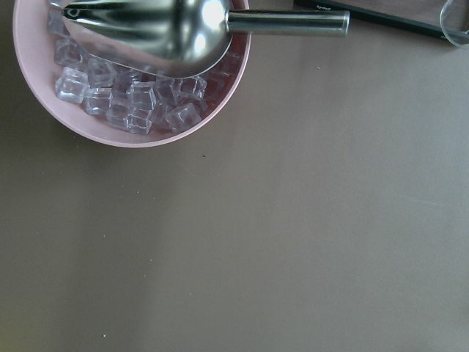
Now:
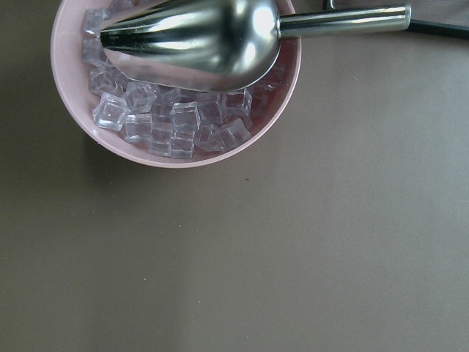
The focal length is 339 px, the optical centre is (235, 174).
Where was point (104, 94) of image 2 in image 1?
[65, 68]
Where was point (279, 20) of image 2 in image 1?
[228, 14]
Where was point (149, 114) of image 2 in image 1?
[110, 88]
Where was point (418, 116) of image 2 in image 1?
[374, 110]
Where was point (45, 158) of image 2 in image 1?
[17, 118]
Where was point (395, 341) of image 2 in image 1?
[320, 310]
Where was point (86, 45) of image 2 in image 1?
[52, 17]
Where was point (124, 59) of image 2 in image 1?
[85, 35]
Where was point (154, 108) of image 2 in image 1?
[115, 84]
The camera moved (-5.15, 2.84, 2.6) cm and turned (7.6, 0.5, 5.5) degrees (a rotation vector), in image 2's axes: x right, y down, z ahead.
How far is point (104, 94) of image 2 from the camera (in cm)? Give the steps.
In image 1: (65, 68)
Lens distortion: small
With the camera's turn undone = (65, 68) rotated by (-7.6, -0.5, -5.5) degrees = (59, 132)
Disparity in x = 59 - 104 = -45 px
Pixels from centre = 59 - 235 = -176 px
Depth = (focal length × move right - pixels from centre × move ahead) / disparity = (339 × (-5.15) - (-176) × 2.6) / (-45) = (-1745.85 - (-457.6)) / (-45) = -1288.25 / (-45) = 28.6 cm
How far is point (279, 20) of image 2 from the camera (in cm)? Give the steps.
In image 1: (228, 14)
Lens distortion: small
With the camera's turn undone = (228, 14) rotated by (-7.6, -0.5, -5.5) degrees = (213, 67)
Disparity in x = 213 - 279 = -66 px
Pixels from centre = 213 - 235 = -22 px
Depth = (focal length × move right - pixels from centre × move ahead) / disparity = (339 × (-5.15) - (-22) × 2.6) / (-66) = (-1745.85 - (-57.2)) / (-66) = -1688.65 / (-66) = 25.6 cm
